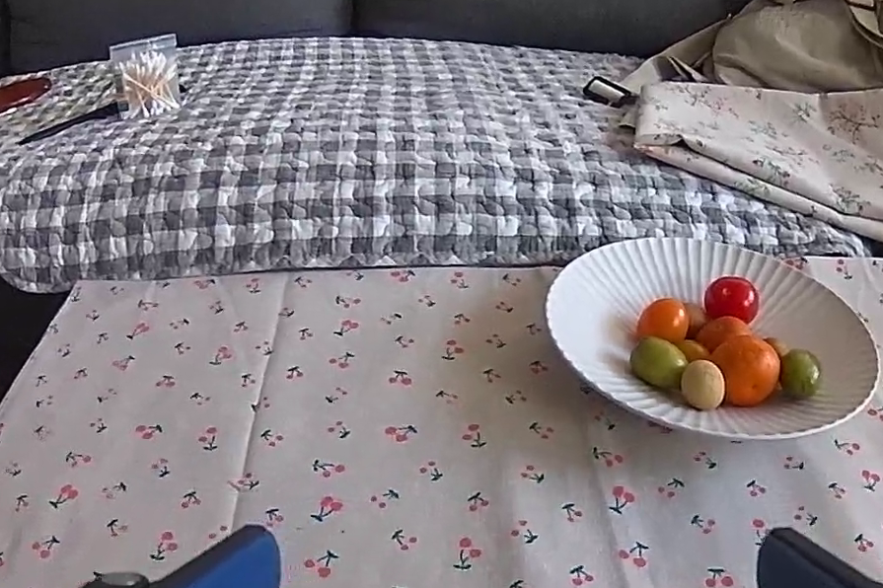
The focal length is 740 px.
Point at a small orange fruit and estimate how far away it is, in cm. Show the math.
Location: (750, 367)
Edge pixels: (737, 334), (760, 402)
Span in pixels = √((760 − 737)² + (402 − 334)²) = 72 px
Physical span ≈ 4.1 cm
Distance = focal length × physical span ÷ span in pixels = 740 × 4.1 ÷ 72 = 42.1 cm
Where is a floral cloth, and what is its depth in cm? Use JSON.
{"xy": [848, 162], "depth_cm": 65.2}
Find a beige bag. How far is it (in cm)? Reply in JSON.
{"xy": [864, 29], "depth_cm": 74.2}
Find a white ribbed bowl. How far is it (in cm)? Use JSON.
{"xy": [596, 300], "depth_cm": 48.1}
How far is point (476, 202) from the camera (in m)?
0.553
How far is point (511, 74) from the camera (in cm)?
83.8
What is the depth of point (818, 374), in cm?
40.8
